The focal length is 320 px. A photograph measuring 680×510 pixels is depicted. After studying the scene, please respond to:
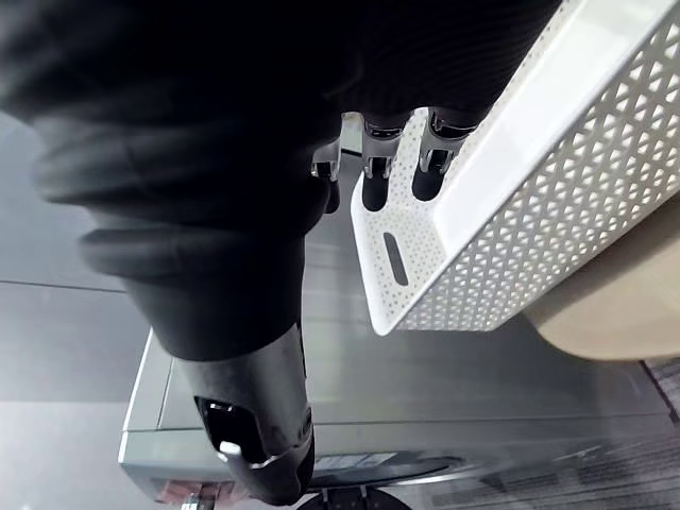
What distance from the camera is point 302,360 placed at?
0.075 meters

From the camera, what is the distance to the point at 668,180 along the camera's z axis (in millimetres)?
191

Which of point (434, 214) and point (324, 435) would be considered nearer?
point (324, 435)

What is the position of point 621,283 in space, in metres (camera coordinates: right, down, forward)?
(0.231, 0.014, 0.255)

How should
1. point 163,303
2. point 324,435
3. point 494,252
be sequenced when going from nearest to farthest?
point 163,303
point 494,252
point 324,435

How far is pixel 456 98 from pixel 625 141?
0.145m

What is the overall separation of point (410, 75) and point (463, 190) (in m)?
0.392

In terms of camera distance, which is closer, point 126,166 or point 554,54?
point 126,166

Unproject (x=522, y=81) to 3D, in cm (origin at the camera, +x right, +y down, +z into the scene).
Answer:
(21.0, -20.4, 35.4)

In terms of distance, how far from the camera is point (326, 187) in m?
0.067

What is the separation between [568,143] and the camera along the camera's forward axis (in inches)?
6.40

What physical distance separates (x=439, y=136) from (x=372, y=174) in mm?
45

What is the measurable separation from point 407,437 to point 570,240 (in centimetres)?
29.6

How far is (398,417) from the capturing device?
1.338 feet

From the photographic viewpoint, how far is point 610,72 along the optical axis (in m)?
0.139

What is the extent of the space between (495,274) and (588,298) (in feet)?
0.353

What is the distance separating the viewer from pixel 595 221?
209mm

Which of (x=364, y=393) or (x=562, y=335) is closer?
(x=562, y=335)

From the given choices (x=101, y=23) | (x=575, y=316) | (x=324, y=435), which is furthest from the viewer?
(x=324, y=435)

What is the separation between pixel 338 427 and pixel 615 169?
352 mm

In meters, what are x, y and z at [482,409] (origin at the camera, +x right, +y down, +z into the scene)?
(0.211, 0.201, 0.448)

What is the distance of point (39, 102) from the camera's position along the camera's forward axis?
0.140 ft

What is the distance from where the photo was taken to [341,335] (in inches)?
18.21
